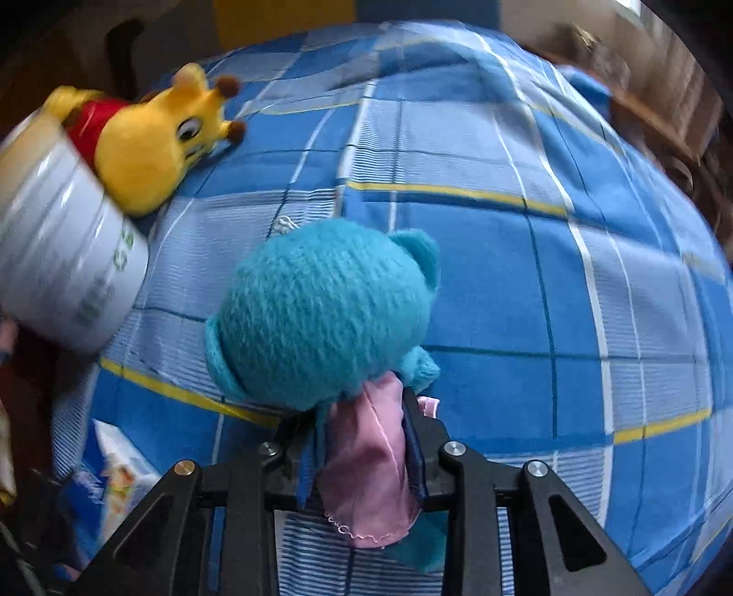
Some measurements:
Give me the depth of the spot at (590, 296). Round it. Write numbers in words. thirteen centimetres
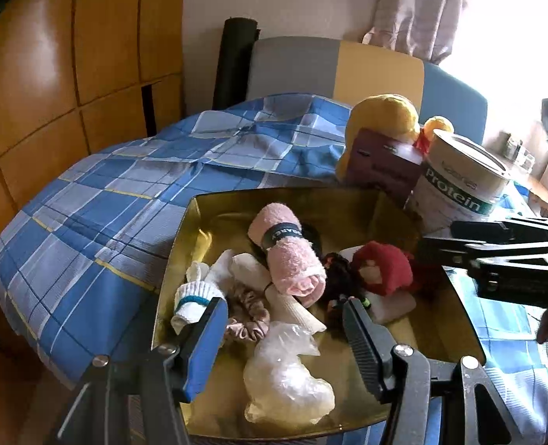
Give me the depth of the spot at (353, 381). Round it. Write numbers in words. seventeen centimetres
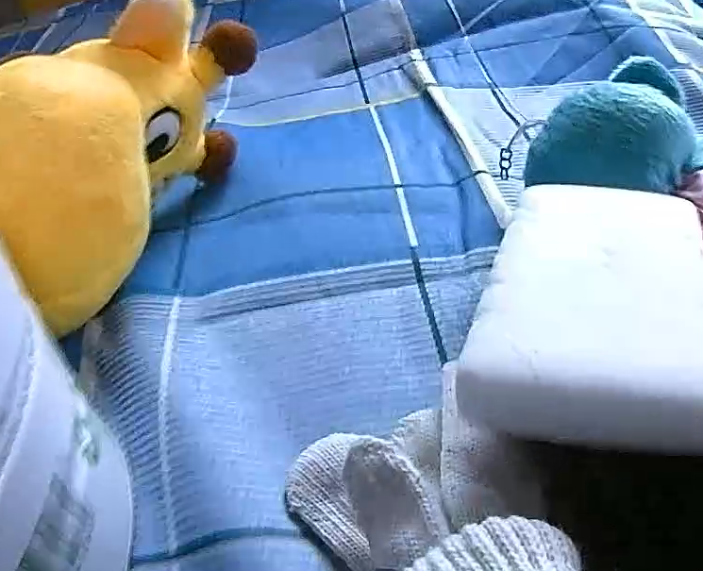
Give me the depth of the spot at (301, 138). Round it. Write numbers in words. thirty-two centimetres
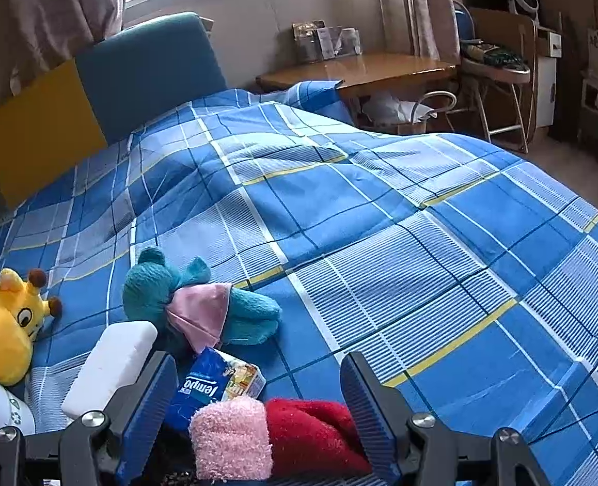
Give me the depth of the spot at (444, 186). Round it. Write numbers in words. thirty-eight centimetres
